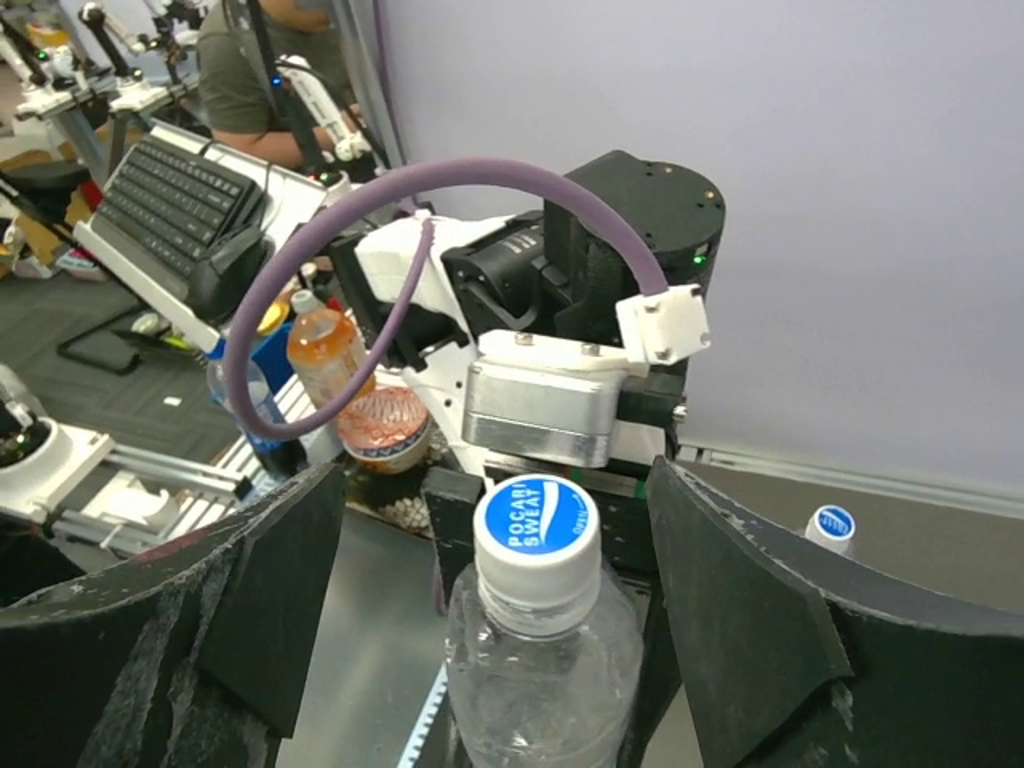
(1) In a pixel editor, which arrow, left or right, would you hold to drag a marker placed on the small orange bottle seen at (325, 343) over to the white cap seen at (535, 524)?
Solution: Right.
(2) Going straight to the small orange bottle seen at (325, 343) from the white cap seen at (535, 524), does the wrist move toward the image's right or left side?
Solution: Left.
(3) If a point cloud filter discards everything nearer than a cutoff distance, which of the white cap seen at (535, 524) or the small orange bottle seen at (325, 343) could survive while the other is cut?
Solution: The small orange bottle.
